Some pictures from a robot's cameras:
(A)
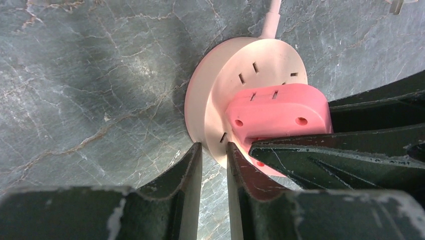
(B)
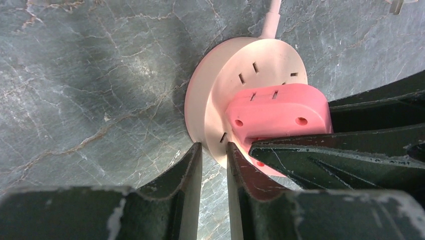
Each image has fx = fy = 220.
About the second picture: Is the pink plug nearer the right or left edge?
Right.

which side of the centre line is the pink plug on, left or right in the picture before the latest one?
Right.

